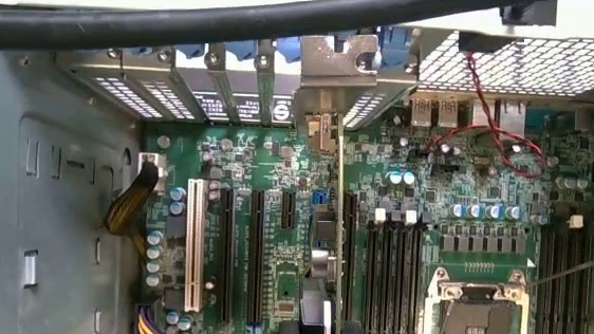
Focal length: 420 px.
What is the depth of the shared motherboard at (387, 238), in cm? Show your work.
True size ≈ 30.8 cm
Opposite edges: (147, 212), (584, 261)
Size in pixels = sqrt((584 - 147)^2 + (261 - 212)^2) = 440 px
Distance from the camera = focal length * true size / size in pixels = 420 * 30.8 / 440 = 29.4 cm
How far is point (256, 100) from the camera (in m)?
0.218
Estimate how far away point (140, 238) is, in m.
0.273
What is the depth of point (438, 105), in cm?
27.0
